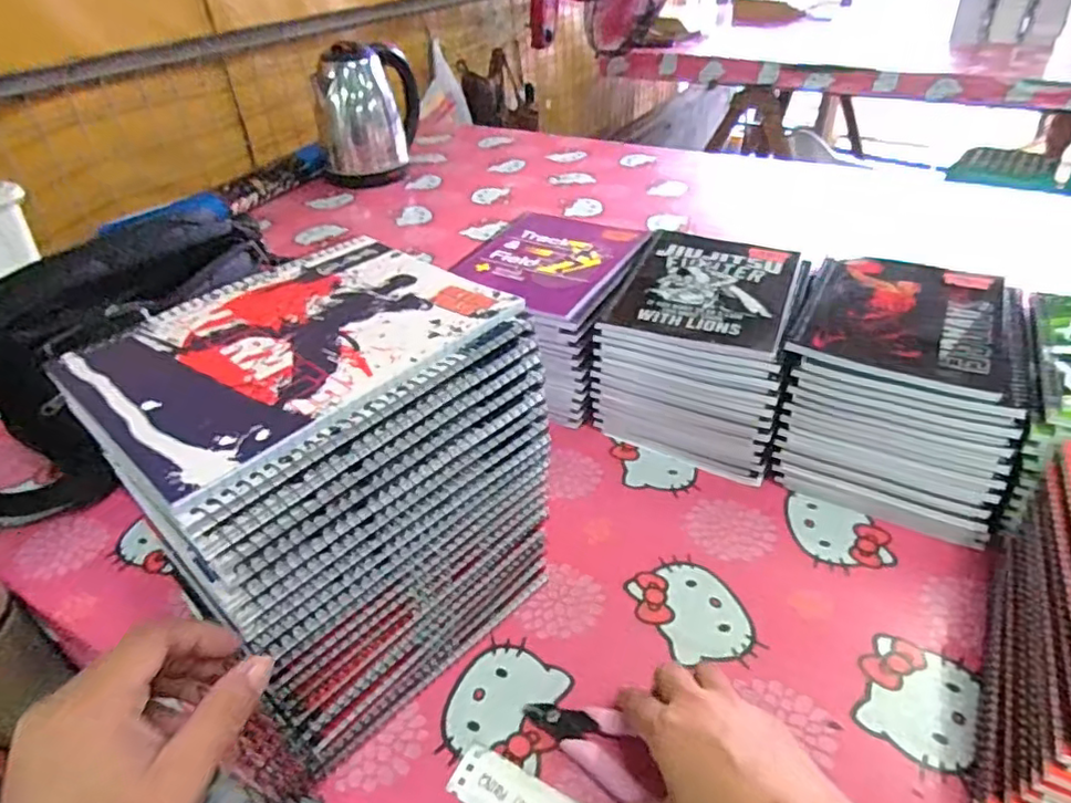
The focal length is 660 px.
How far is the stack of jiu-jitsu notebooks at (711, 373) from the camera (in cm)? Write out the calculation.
Opposite edges: (713, 238), (669, 455)
Real size ≈ 21.0 cm
Size in pixels = √((713 - 669)² + (455 - 238)²) = 221 px
Distance from the camera = focal length × real size / size in pixels = 660 × 21.0 / 221 = 62.7 cm
